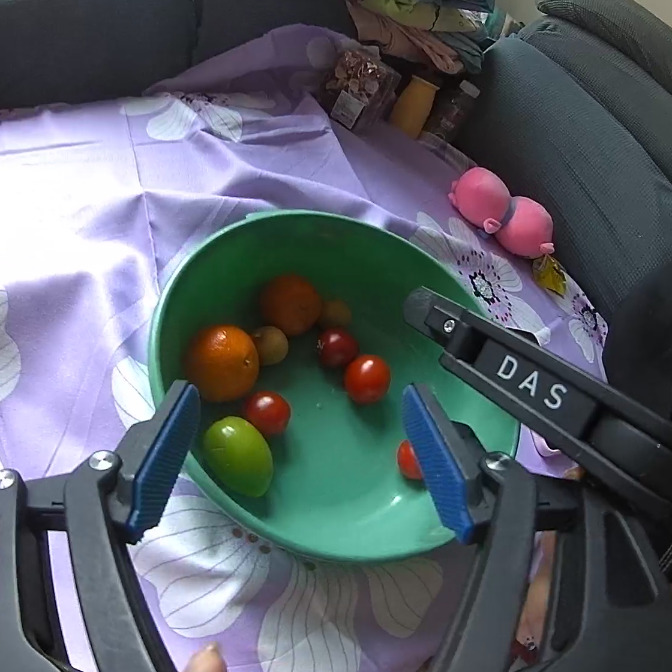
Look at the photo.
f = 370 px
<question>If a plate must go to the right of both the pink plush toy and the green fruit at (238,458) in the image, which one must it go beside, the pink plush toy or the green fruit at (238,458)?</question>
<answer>The pink plush toy.</answer>
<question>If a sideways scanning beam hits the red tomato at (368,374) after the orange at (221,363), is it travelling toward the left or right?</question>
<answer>Right.</answer>
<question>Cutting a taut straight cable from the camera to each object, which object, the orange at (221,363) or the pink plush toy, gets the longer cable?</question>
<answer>The pink plush toy.</answer>
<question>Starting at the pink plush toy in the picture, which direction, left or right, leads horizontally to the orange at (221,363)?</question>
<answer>Left.</answer>
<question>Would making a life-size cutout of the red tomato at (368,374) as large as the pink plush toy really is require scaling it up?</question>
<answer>Yes.</answer>
